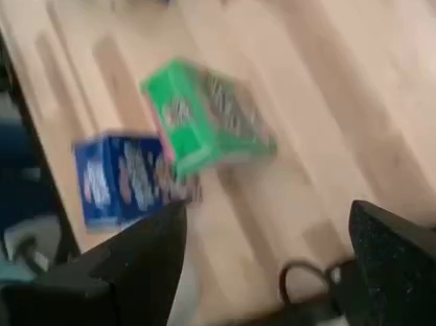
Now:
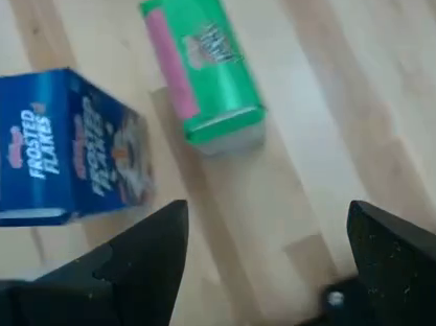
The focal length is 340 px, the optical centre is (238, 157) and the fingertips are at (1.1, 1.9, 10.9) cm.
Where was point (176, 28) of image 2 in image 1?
[157, 99]
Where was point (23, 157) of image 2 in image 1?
[91, 189]
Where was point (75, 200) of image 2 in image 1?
[122, 210]
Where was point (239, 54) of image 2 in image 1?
[200, 111]
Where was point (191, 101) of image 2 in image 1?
[170, 150]
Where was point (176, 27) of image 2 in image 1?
[157, 98]
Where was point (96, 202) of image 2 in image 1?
[141, 208]
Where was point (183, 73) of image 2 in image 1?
[164, 131]
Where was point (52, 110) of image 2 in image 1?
[103, 160]
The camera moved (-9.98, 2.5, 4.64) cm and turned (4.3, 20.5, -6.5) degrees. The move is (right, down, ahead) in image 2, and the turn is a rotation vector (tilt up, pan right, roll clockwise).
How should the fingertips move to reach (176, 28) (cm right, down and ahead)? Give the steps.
Same point in image 1: (157, 99)
Lens distortion: small
With the camera's turn undone = (157, 99) rotated by (-4.3, -20.5, 6.5) degrees = (19, 100)
Parallax in x = 19 - 176 = -157 px
Pixels from centre = 19 - 238 = -219 px
Depth = (focal length · move right - pixels from centre · move ahead) / parallax = (340 · (-9.98) - (-219) · 4.64) / (-157) = (-3393.2 - (-1016.16)) / (-157) = -2377.04 / (-157) = 15.1 cm
Right of the camera = (x - centre x) · depth / focal length = (176 - 238) · 15.1 / 340 = -2.8 cm
Down from the camera = (y - centre y) · depth / focal length = (28 - 157) · 15.1 / 340 = -5.7 cm
Offset = (right, down, depth) - fingertips = (-2.8, -5.7, 15.1) - (1.1, 1.9, 10.9) = (-3.9, -7.6, 4.2) cm
If I closed now, would that point be between the fingertips? no
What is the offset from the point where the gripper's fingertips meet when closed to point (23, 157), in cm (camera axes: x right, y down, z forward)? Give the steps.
Same point in image 1: (91, 189)
Lens distortion: small
With the camera's turn undone = (91, 189) rotated by (-4.3, -20.5, 6.5) degrees = (-97, 198)
Parallax in x = -97 - 23 = -120 px
Pixels from centre = -97 - 238 = -335 px
Depth = (focal length · move right - pixels from centre · move ahead) / parallax = (340 · (-9.98) - (-335) · 4.64) / (-120) = (-3393.2 - (-1554.4)) / (-120) = -1838.8 / (-120) = 15.3 cm
Right of the camera = (x - centre x) · depth / focal length = (23 - 238) · 15.3 / 340 = -9.7 cm
Down from the camera = (y - centre y) · depth / focal length = (157 - 157) · 15.3 / 340 = 0.0 cm
Offset = (right, down, depth) - fingertips = (-9.7, 0.0, 15.3) - (1.1, 1.9, 10.9) = (-10.8, -1.9, 4.4) cm
If I closed now, would that point be between the fingertips? no
